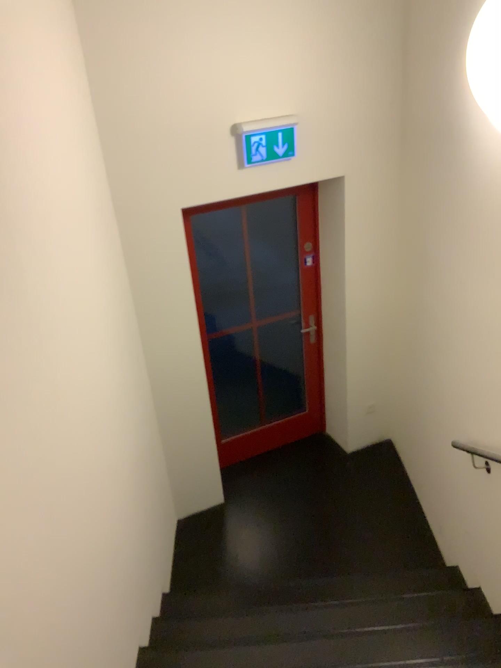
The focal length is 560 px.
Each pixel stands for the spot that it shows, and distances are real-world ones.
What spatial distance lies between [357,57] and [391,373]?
209cm

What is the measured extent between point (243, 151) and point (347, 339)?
5.17 feet

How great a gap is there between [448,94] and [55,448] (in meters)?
2.25

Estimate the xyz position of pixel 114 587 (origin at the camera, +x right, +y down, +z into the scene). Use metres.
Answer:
(-0.53, 1.03, 2.22)

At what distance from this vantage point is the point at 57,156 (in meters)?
2.01

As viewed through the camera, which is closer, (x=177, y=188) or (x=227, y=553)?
(x=177, y=188)

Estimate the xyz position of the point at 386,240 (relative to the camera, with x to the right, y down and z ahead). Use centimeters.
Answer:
(88, -56, 362)

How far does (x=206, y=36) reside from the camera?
2.71 metres

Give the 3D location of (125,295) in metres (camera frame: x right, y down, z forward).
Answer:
(-0.66, -0.17, 2.96)

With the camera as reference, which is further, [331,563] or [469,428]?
[331,563]

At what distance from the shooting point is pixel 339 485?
4.01 m

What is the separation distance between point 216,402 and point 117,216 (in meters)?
1.91

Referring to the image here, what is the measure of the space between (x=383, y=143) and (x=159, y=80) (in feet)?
4.60

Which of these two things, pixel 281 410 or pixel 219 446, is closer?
pixel 219 446

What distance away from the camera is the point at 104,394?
235cm

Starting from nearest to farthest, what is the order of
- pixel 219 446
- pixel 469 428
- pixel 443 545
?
1. pixel 469 428
2. pixel 443 545
3. pixel 219 446

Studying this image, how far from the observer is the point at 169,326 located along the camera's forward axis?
3.26m

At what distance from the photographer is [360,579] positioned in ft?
10.2

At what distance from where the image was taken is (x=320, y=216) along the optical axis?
3549 millimetres

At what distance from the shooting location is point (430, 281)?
3051mm

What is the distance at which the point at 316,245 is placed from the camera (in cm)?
366

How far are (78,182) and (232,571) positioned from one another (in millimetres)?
2408

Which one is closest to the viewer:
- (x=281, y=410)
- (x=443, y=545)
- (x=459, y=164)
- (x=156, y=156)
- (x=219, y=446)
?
(x=459, y=164)
